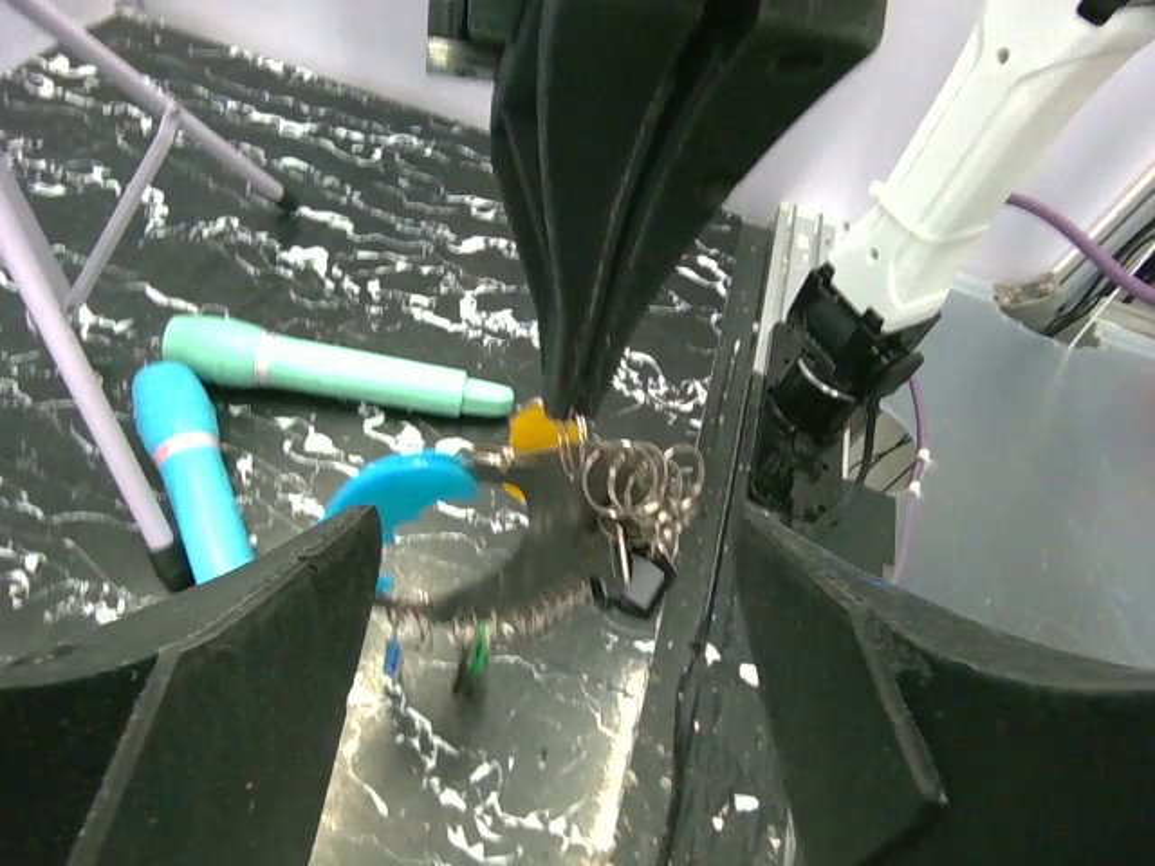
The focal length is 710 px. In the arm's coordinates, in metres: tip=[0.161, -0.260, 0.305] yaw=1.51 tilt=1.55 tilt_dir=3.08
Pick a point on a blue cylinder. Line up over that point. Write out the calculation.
Blue cylinder: at (174, 415)
Going straight down, the gripper lands at: (461, 807)
Offset right in the image ≈ -0.195 m
Offset up in the image ≈ 0.196 m
Image right, in the arm's axes = (cos(yaw), sin(yaw)) = (cos(1.51), sin(1.51)) = (0.061, 0.998)
Image up, in the arm's axes = (-sin(yaw), cos(yaw)) = (-0.998, 0.061)
Move = offset right · image right + offset up · image up = -0.195 · (0.061, 0.998) + 0.196 · (-0.998, 0.061) = (-0.208, -0.183) m
Target = tip + move = (0.161, -0.260) + (-0.208, -0.183) = (-0.047, -0.443) m
Length of the move = √((-0.208)² + (-0.183)²) = 0.277 m
Lined up before the move (within 0.02 m)? 0.277 ≥ 0.02, so no
